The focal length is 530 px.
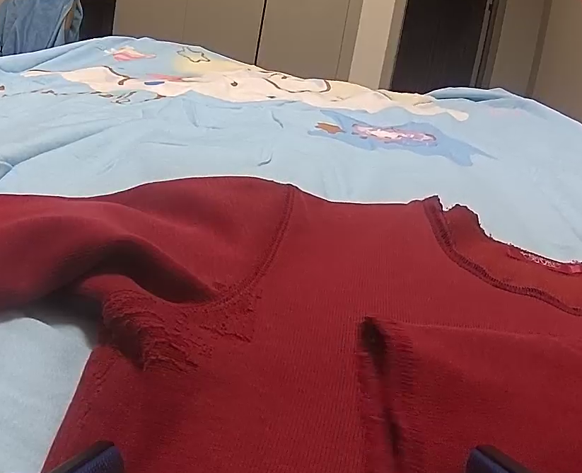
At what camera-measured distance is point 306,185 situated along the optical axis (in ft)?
1.38

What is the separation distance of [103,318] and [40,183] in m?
0.19

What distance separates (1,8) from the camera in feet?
7.20

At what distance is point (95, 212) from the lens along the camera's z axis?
23.8 centimetres

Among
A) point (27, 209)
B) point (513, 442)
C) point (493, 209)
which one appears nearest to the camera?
point (513, 442)

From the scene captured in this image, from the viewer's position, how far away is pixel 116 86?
3.195 ft

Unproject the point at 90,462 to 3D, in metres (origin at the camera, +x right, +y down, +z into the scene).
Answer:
(-0.047, 0.050, 0.108)

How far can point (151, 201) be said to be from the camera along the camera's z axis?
0.30m

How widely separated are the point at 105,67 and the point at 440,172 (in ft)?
2.99

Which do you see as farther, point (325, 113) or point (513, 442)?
point (325, 113)

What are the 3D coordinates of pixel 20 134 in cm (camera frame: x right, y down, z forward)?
(-25.5, -10.4, 45.0)

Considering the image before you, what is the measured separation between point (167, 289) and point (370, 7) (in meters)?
2.68

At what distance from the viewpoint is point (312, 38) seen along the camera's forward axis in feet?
8.63

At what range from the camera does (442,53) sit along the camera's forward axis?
397.4 cm

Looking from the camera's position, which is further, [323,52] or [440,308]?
[323,52]

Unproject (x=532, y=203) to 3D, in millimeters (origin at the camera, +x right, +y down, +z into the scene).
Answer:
(235, -38, 482)

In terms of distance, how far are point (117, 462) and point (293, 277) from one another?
0.456 feet

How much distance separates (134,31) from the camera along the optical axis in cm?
267.5

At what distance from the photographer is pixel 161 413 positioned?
0.491ft

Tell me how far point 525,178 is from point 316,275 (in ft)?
1.43

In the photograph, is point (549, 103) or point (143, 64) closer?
point (143, 64)

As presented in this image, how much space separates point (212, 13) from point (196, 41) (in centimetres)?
17.4

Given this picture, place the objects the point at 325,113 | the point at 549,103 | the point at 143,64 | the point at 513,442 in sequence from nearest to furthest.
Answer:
the point at 513,442, the point at 325,113, the point at 143,64, the point at 549,103
